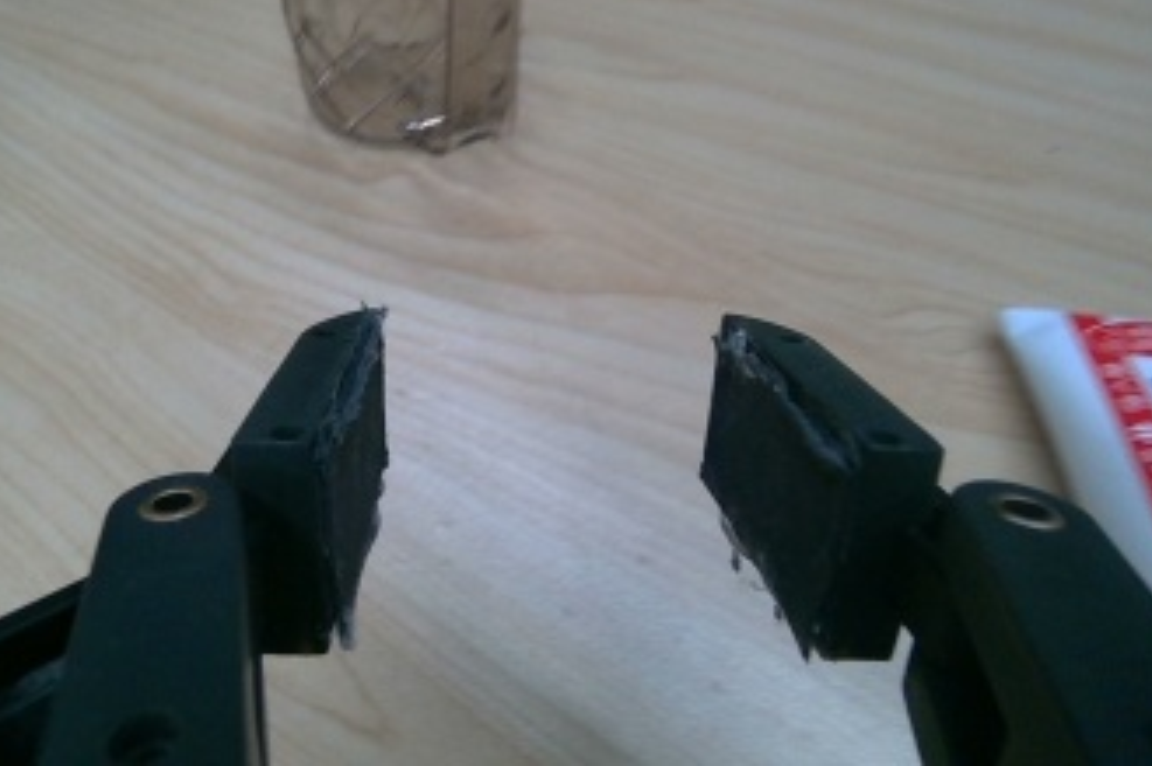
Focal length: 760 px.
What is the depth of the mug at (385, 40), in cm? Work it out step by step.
True span ≈ 7.1 cm
Edge pixels: (292, 40), (519, 40)
Span in the image = 519 - 292 = 227 px
Depth = focal length * true span / span in the image = 760 * 7.1 / 227 = 23.8 cm
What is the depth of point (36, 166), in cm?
25.0
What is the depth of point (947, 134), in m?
0.249
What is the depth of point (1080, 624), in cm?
5.5
